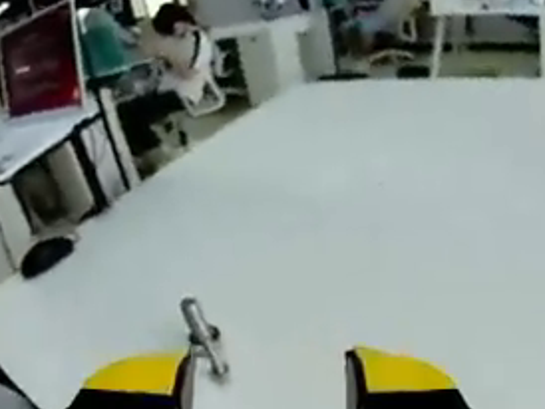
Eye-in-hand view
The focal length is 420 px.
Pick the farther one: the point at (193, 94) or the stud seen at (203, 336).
The point at (193, 94)
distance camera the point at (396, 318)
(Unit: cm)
41 centimeters
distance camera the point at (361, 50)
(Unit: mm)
4491 millimeters
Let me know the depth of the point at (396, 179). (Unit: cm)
66 centimeters
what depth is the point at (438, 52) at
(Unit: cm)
299 centimeters
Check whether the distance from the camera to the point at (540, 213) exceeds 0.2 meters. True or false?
True
